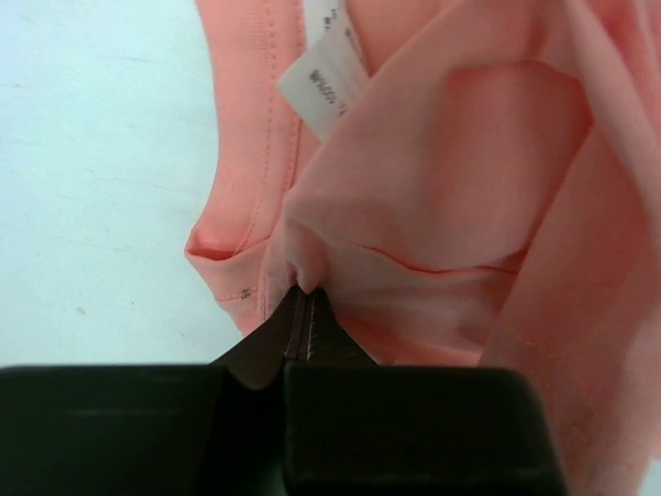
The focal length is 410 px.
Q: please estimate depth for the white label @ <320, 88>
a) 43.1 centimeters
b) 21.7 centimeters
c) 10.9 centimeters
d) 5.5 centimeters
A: c)
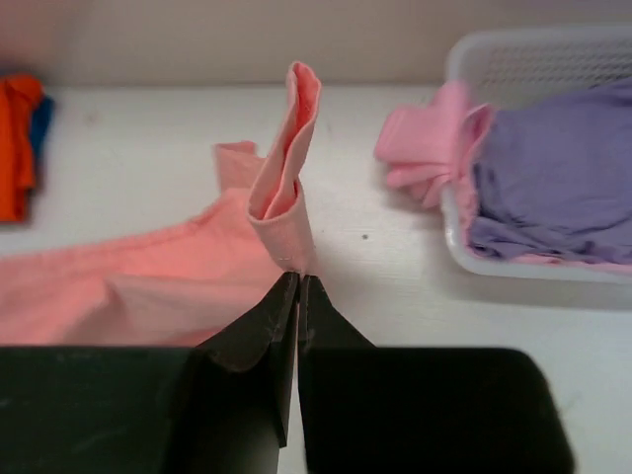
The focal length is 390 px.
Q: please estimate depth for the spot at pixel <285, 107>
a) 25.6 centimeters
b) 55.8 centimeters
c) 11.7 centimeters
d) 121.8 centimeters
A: b)
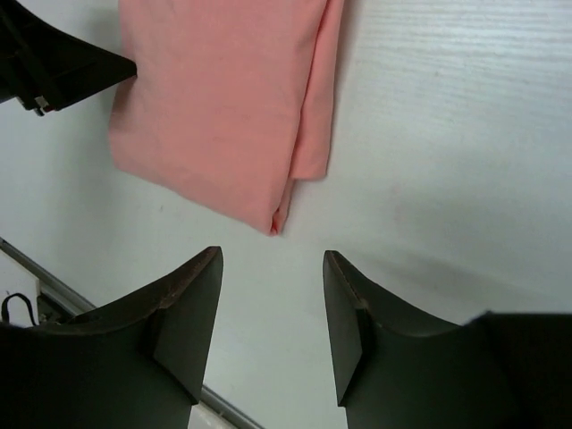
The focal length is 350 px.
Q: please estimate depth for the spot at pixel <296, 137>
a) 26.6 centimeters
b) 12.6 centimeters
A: a)
